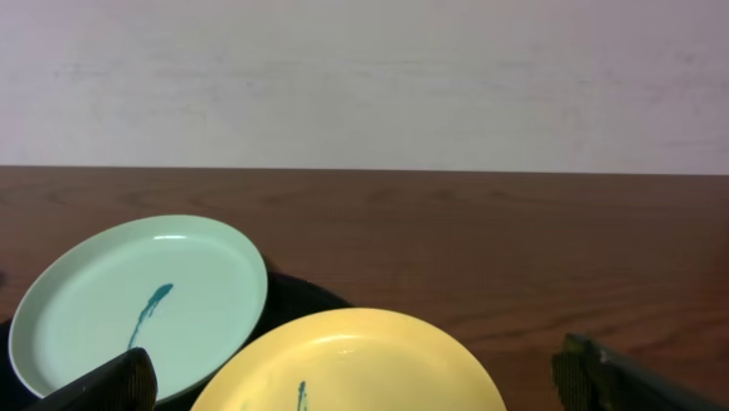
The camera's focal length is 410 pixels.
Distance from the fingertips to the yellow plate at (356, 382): 0.184 meters.
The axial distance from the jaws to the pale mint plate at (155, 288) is 0.212 meters.
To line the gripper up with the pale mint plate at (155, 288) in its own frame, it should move 0.157 meters to the left and 0.116 meters down.
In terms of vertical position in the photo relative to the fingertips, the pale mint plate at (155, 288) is further up.
